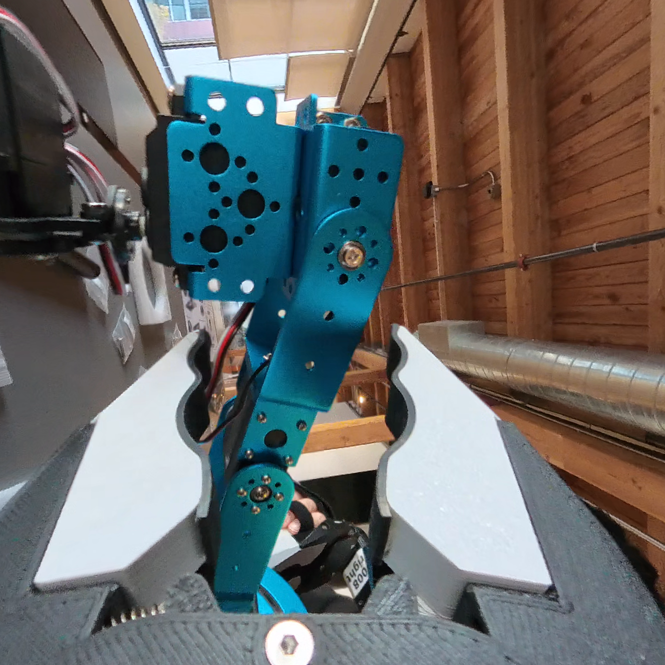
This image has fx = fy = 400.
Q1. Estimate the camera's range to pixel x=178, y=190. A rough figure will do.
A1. It's about 11 cm away.

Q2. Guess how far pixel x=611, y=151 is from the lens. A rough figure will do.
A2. Around 276 cm.

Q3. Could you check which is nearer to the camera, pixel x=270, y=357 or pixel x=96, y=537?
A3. Going with pixel x=96, y=537.

